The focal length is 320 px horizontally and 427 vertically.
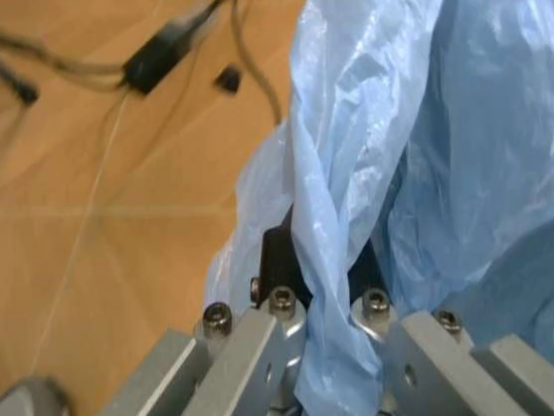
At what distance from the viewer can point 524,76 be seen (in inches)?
4.56

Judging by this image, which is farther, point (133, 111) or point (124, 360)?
point (133, 111)

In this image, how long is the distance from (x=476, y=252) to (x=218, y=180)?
0.406 m

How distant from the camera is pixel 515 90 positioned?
118 millimetres

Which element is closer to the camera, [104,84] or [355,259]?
[355,259]

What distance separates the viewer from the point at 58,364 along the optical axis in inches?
15.53

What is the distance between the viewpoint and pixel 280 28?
651mm

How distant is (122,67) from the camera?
23.28 inches

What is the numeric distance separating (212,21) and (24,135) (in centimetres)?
38.1

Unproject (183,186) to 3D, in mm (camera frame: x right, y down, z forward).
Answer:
(-142, -24, 499)

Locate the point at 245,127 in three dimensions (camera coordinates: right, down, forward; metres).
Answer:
(-0.052, -0.099, 0.541)

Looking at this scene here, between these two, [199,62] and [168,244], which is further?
[199,62]

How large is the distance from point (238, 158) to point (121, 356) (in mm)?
262

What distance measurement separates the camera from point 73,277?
1.467ft

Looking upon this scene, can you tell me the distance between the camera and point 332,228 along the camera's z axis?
0.098m

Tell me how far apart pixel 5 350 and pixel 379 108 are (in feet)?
1.655

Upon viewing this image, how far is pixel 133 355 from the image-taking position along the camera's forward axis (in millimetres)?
393

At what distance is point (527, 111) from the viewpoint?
0.119 m

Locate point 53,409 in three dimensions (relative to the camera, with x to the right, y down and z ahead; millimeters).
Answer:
(-234, 158, 337)

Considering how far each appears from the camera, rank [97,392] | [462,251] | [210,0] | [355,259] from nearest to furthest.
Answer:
[355,259], [462,251], [97,392], [210,0]

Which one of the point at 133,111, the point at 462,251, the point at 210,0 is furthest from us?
the point at 210,0

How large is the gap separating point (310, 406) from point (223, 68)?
0.578 metres

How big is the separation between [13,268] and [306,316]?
0.528 m
